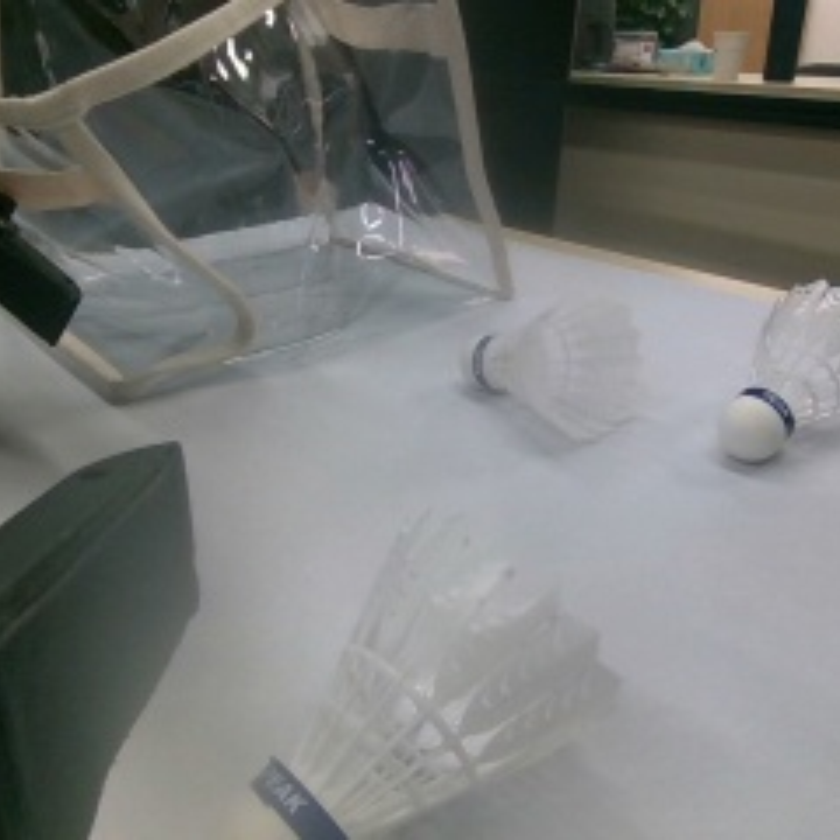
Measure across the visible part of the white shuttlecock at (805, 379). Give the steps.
Real size ~ 5.0 cm
Edge pixels: (773, 313), (825, 420)
Size in pixels = sqrt((825 - 773)**2 + (420 - 313)**2) = 119 px
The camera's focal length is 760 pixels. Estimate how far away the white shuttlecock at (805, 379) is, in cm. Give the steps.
Distance = focal length * real size / size in pixels = 760 * 5.0 / 119 = 31.9 cm
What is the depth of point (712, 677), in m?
0.199
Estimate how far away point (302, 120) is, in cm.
35.5
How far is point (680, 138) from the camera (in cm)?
155.3
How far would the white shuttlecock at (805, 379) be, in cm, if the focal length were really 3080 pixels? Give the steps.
Distance = focal length * real size / size in pixels = 3080 * 5.0 / 119 = 129.4 cm
